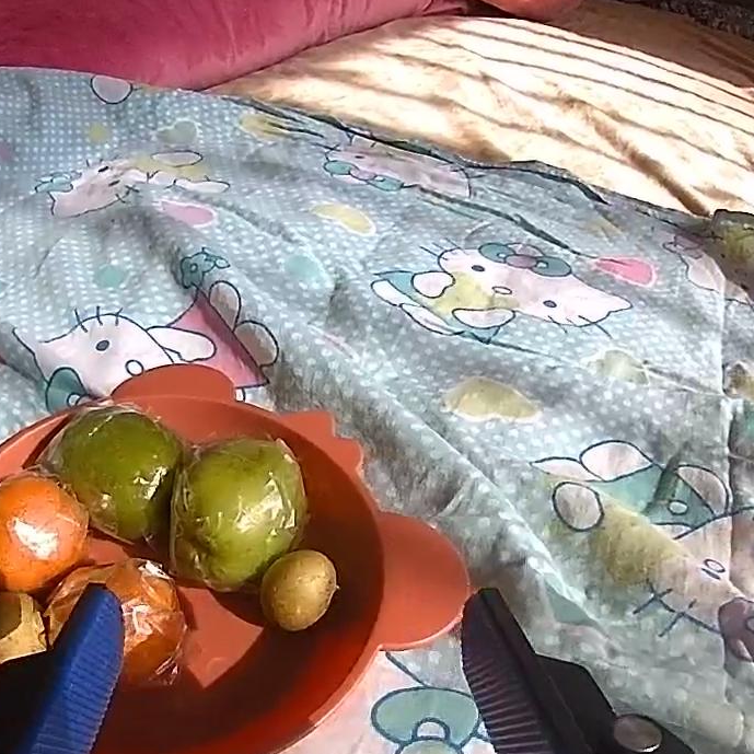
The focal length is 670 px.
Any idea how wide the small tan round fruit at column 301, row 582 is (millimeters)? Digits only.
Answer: 21
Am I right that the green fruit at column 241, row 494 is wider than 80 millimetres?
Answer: No
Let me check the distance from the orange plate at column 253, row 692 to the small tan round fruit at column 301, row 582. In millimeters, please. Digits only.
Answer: 35
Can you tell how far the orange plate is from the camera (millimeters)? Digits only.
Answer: 180
